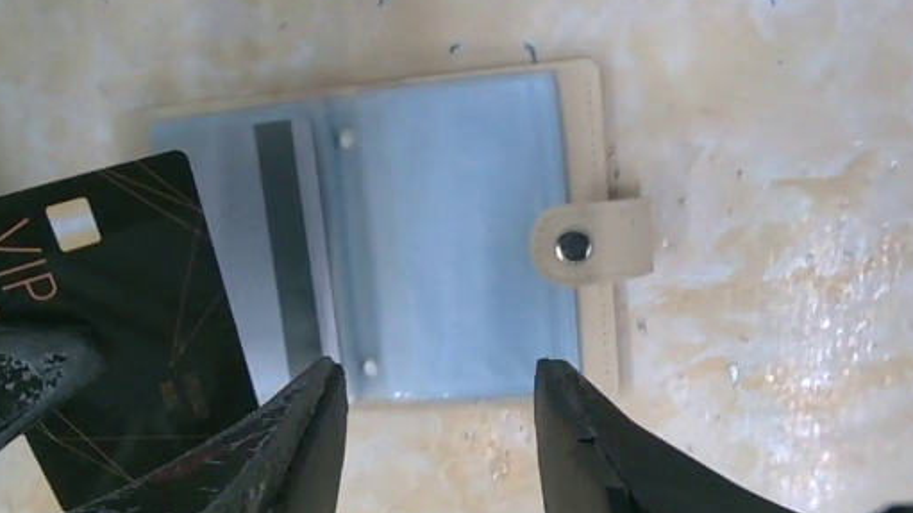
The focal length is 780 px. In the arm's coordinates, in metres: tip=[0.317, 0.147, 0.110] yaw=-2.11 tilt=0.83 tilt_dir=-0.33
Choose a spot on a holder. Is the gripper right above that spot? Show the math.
Holder: at (463, 215)
Where the gripper would land: (516, 312)
Offset right in the image ≈ -0.017 m
Offset up in the image ≈ 0.030 m
Image right, in the arm's axes = (cos(yaw), sin(yaw)) = (cos(-2.11), sin(-2.11)) = (-0.513, -0.858)
Image up, in the arm's axes = (-sin(yaw), cos(yaw)) = (0.858, -0.513)
Move = offset right * image right + offset up * image up = -0.017 * (-0.513, -0.858) + 0.030 * (0.858, -0.513) = (0.034, -0.001) m
Goal = tip + move = (0.317, 0.147) + (0.034, -0.001) = (0.351, 0.146) m
Length of the move = sqrt(0.034^2 + (-0.001)^2) = 0.034 m
Lined up (within 0.02 m)? 0.034 >= 0.02, so no
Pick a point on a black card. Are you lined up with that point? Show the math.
Black card: at (108, 304)
Where the gripper would land: (516, 312)
Offset right in the image ≈ -0.082 m
Offset up in the image ≈ 0.009 m
Image right, in the arm's axes = (cos(yaw), sin(yaw)) = (cos(-2.11), sin(-2.11)) = (-0.513, -0.858)
Image up, in the arm's axes = (-sin(yaw), cos(yaw)) = (0.858, -0.513)
Move = offset right * image right + offset up * image up = -0.082 * (-0.513, -0.858) + 0.009 * (0.858, -0.513) = (0.050, 0.066) m
Goal = tip + move = (0.317, 0.147) + (0.050, 0.066) = (0.367, 0.213) m
Length of the move = sqrt(0.050^2 + 0.066^2) = 0.083 m
Lined up (within 0.02 m)? 0.083 >= 0.02, so no
